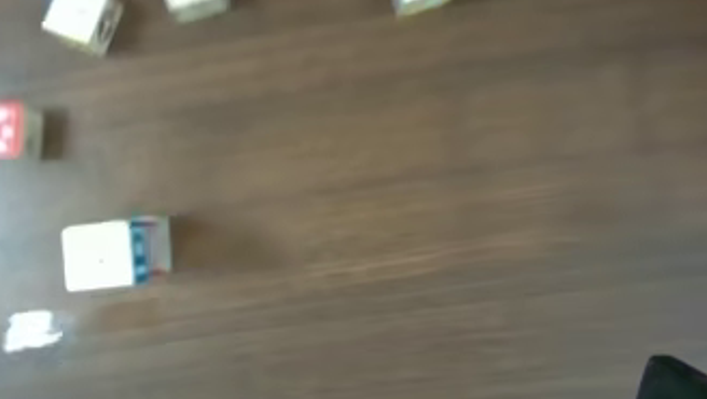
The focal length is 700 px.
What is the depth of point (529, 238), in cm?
39.9
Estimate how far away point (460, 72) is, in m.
0.415
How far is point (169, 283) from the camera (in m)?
0.404
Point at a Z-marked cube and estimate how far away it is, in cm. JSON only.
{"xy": [119, 249], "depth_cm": 32.5}
